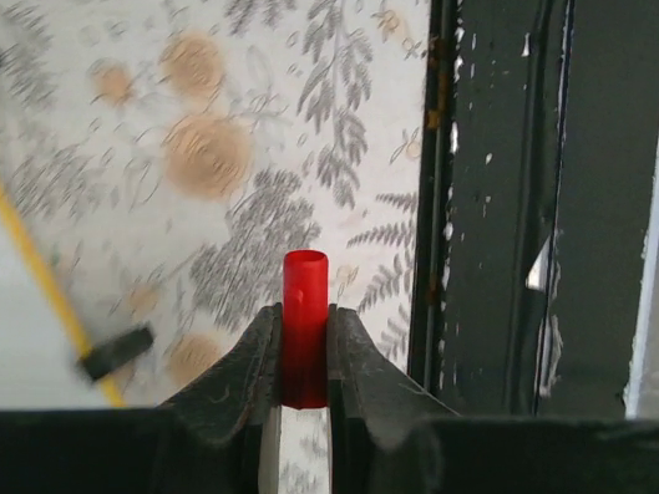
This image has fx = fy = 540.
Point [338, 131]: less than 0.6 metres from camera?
yes
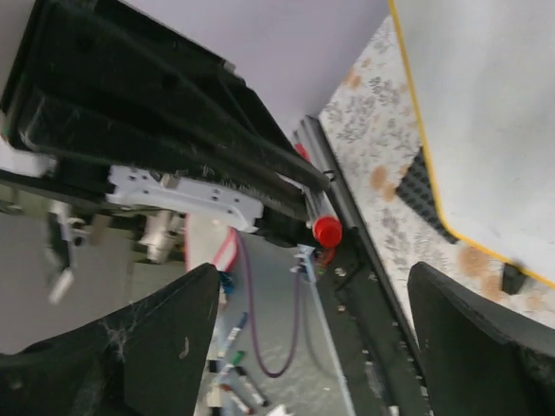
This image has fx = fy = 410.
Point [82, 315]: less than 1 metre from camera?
no
